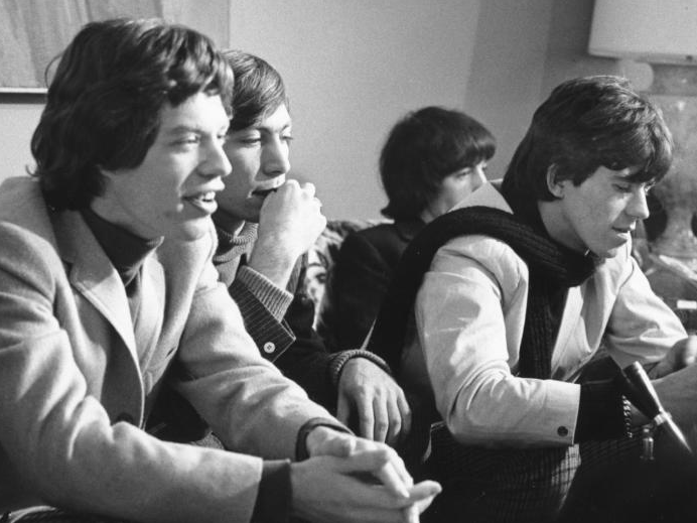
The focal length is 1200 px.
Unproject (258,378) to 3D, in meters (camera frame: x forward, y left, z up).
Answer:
(1.56, 0.12, -0.15)

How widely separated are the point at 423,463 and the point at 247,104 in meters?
0.64

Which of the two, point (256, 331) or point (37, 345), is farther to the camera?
point (256, 331)

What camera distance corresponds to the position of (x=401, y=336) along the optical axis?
1.95 m

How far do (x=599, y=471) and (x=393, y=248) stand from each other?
818 mm

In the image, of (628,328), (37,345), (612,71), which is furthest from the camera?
(612,71)

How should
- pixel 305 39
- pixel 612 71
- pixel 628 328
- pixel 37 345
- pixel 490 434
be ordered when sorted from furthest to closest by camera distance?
pixel 612 71 > pixel 305 39 > pixel 628 328 > pixel 490 434 > pixel 37 345

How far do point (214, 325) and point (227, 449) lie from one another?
0.60ft

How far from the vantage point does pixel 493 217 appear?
1.88 meters

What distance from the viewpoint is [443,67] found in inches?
126

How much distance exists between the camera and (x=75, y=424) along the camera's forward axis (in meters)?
1.30

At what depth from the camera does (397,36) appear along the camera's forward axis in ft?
10.1

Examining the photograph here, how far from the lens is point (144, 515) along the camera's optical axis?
1.32 metres

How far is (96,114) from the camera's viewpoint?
138 centimetres

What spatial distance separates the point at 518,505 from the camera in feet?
5.81

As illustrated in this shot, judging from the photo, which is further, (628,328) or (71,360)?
(628,328)

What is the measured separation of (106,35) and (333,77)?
1616 mm

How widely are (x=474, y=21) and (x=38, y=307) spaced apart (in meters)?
2.15

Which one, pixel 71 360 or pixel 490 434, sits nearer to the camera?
pixel 71 360

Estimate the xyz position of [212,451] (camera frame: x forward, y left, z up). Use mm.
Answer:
(1351, 153, -213)

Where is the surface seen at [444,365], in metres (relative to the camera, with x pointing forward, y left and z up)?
(1.74, -0.14, -0.15)

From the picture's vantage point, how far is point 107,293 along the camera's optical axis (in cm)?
142

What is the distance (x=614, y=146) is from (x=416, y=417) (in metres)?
0.52
